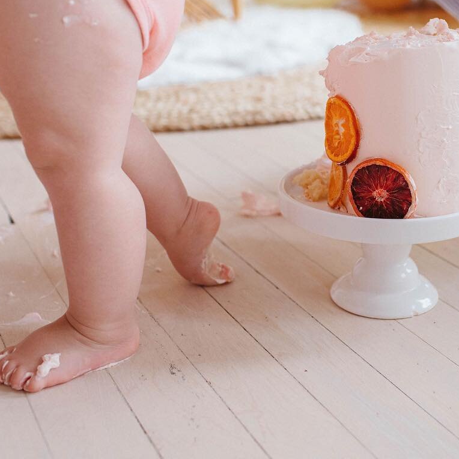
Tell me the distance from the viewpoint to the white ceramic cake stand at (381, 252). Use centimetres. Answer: 112.8 cm
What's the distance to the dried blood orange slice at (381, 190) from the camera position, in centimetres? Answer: 107.3 cm
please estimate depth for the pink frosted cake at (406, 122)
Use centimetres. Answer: 106.4 cm
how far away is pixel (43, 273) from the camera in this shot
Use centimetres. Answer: 120.4 cm
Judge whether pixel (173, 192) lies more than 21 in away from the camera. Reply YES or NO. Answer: YES
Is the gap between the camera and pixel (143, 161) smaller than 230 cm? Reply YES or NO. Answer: YES
